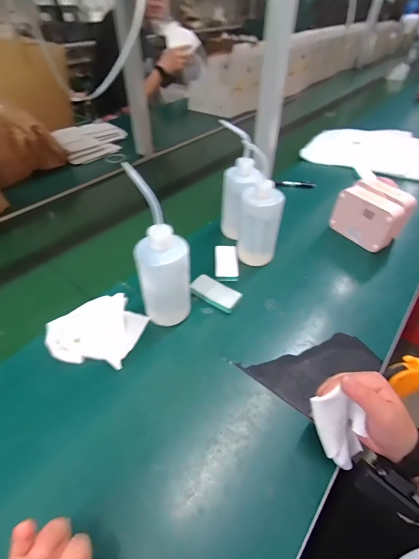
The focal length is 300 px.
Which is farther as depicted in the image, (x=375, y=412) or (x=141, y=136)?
(x=141, y=136)

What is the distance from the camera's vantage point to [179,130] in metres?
1.587

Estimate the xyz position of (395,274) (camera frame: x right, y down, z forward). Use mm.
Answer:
(375, -10, 601)

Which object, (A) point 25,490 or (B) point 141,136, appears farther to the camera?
(B) point 141,136

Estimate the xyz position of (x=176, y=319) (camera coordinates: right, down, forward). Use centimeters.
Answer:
(-5.6, 6.7, 50.1)

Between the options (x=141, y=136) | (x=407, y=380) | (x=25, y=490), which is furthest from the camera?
(x=141, y=136)

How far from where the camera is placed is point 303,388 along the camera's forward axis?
16.88 inches

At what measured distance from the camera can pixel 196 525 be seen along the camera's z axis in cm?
32.6

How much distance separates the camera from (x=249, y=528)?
1.062 ft

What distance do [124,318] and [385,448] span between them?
40.1cm

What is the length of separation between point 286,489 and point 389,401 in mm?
155

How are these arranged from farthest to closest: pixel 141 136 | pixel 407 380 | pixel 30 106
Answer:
pixel 30 106, pixel 141 136, pixel 407 380

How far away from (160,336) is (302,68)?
164.3 centimetres

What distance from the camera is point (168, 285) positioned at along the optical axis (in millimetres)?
456

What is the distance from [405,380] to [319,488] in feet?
0.624

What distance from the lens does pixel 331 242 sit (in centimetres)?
69.2

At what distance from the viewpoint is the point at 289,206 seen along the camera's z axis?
78.6cm

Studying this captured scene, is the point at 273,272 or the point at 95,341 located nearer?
the point at 95,341

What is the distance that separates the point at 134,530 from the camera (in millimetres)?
322

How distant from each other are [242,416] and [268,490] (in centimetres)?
8.5

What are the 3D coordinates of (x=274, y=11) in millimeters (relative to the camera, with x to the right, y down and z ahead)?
(118, -486, 540)

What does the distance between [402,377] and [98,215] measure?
986 mm

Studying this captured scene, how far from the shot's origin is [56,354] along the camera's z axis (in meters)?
0.439
